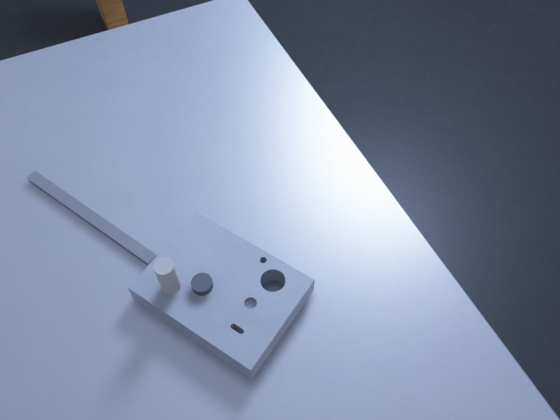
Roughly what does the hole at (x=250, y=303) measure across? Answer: 1.2 cm
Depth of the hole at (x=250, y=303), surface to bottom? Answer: 0.5 cm
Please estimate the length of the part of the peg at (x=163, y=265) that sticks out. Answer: 4.2 cm
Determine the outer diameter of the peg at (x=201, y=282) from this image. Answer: 2.1 cm
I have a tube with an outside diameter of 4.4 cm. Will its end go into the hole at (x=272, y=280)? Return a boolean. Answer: false
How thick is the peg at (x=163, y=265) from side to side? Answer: 1.9 cm
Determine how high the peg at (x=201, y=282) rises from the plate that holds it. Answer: 0.8 cm
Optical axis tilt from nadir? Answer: 35°
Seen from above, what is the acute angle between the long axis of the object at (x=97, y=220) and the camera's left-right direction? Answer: 36°
